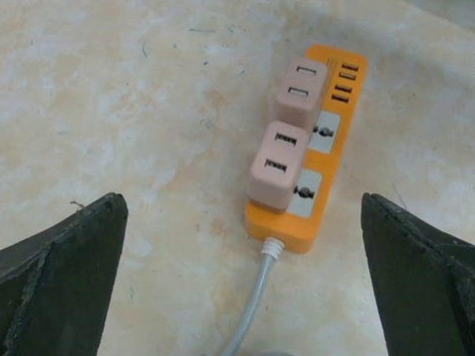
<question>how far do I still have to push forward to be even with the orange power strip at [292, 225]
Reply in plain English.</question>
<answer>The axial distance from the jaws to the orange power strip at [292, 225] is 57 mm.</answer>
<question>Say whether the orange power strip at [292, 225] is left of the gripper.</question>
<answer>No</answer>
